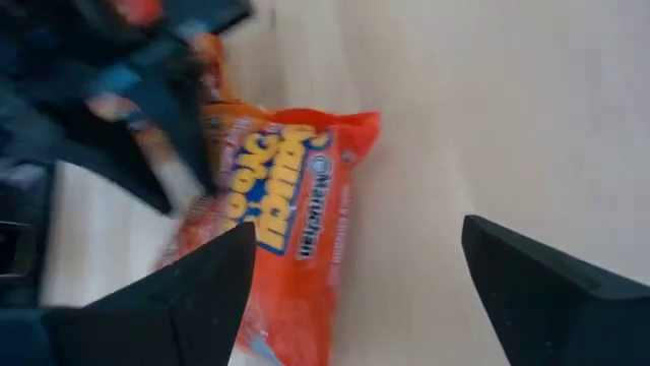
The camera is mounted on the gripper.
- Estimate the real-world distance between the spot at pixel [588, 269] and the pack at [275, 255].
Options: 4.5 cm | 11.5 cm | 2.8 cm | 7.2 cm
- 11.5 cm
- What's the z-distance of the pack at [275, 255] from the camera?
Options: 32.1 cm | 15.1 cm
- 15.1 cm
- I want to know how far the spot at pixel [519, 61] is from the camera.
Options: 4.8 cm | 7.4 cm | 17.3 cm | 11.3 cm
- 17.3 cm
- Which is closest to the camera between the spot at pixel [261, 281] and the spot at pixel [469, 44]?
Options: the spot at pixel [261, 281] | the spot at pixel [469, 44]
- the spot at pixel [261, 281]
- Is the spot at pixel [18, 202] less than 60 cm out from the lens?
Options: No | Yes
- Yes
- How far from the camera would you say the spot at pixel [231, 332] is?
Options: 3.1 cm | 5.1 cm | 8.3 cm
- 8.3 cm
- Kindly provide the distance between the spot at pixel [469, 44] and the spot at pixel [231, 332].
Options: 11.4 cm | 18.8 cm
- 18.8 cm
